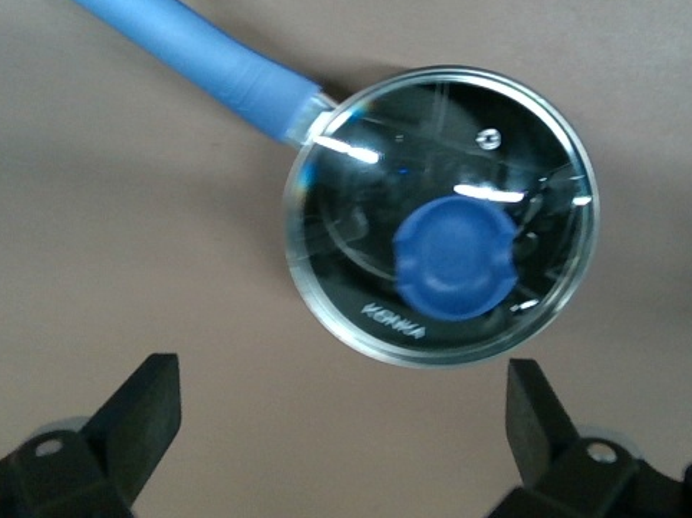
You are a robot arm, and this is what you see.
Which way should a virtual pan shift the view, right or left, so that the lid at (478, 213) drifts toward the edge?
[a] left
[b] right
[a] left
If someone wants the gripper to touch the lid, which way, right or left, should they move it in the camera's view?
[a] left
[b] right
[b] right
